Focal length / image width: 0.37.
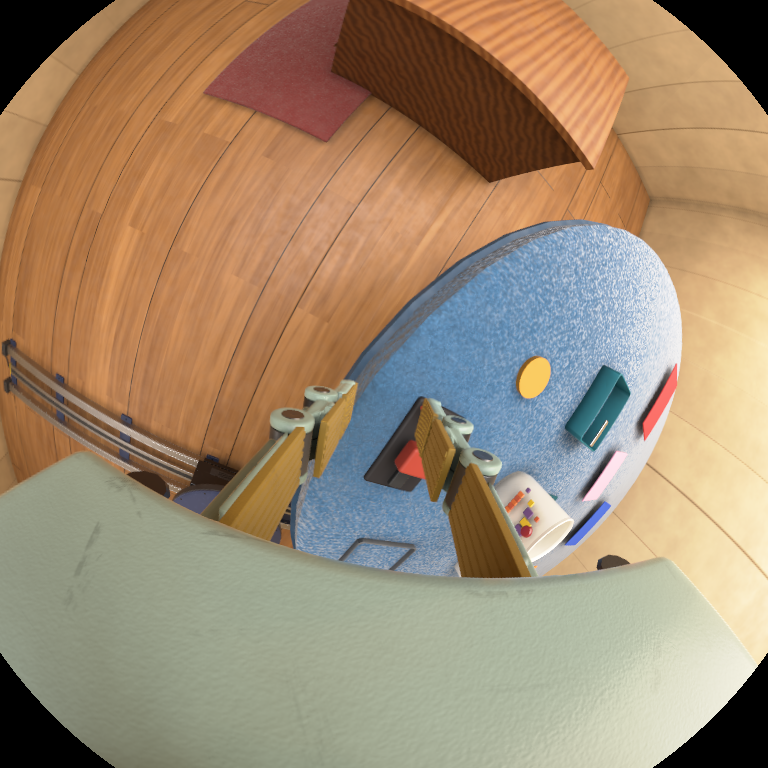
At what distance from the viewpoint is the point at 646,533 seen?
2.408ft

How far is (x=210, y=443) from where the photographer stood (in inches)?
40.31

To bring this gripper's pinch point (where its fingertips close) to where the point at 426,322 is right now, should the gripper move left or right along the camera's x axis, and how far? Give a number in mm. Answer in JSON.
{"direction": "right", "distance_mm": 43}

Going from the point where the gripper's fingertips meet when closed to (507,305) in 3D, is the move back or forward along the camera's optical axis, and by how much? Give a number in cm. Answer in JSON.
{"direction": "forward", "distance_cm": 9.8}

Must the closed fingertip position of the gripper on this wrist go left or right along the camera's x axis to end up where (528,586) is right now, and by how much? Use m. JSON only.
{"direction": "right", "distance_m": 0.018}

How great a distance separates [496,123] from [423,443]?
931 mm

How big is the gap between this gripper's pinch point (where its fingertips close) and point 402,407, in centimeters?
11.7

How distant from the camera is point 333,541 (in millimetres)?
385

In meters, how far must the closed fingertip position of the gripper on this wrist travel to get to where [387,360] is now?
0.11

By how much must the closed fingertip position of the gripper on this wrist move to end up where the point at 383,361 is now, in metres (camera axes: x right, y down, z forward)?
(-0.002, -0.049, 0.103)

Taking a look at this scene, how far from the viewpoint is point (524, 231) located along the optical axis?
311 millimetres

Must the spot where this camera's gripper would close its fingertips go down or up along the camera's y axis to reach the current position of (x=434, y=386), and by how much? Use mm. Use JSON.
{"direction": "up", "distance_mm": 22}

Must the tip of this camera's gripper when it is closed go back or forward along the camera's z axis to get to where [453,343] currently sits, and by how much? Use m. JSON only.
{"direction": "forward", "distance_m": 0.099}

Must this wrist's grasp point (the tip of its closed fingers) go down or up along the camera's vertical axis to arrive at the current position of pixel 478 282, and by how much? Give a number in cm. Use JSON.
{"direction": "up", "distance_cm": 13.4}

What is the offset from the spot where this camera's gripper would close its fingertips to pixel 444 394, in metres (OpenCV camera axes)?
(0.069, -0.013, 0.124)

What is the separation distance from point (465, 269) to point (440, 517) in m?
0.38

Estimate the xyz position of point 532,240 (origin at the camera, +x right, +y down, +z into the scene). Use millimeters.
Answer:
(179, -173, 278)

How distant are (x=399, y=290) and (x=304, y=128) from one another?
2.271 ft

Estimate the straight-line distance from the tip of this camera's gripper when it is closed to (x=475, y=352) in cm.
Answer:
16.4

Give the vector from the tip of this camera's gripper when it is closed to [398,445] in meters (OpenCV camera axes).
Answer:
(0.016, 0.047, 0.129)
